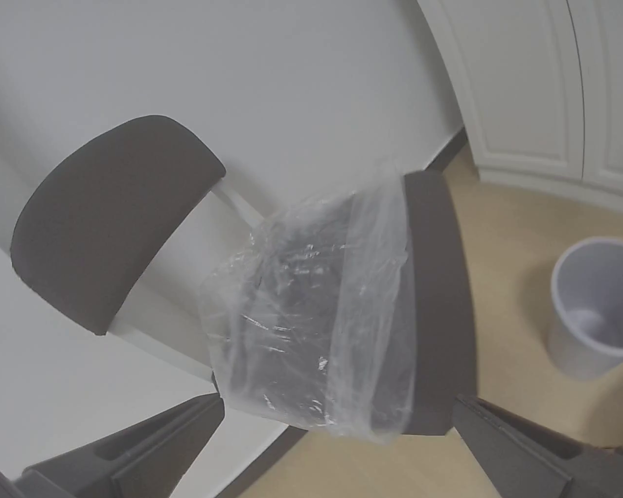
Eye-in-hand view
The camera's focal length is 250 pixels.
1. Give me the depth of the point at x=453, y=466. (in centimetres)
37.3
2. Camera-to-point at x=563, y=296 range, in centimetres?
36.4
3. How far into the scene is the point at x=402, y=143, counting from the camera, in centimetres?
90.2
